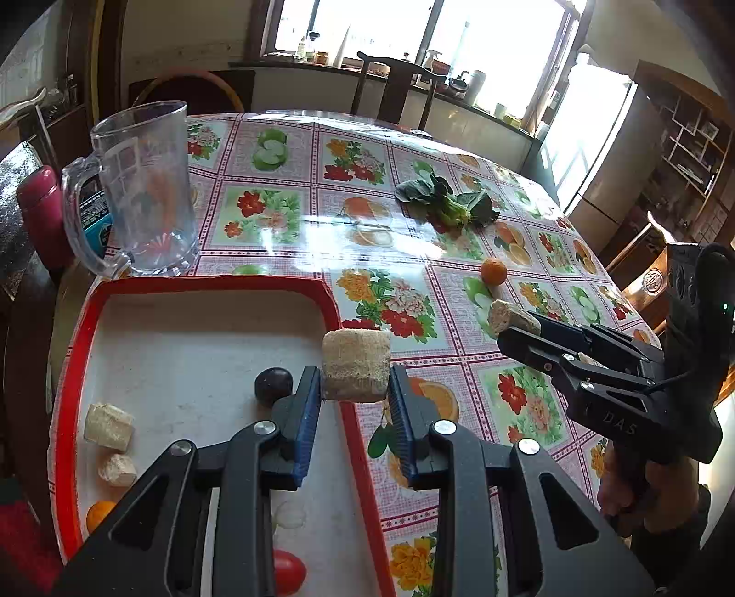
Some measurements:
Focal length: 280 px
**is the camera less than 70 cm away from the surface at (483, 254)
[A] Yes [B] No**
A

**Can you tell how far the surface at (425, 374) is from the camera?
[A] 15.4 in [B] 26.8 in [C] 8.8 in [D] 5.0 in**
C

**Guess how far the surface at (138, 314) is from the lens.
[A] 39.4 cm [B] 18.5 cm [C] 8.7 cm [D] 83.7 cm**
B

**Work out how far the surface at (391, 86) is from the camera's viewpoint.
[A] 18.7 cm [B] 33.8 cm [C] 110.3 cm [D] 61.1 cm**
C

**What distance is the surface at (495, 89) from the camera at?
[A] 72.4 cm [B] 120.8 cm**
B

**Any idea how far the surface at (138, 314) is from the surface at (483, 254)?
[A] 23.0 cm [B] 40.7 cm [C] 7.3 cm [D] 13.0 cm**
B

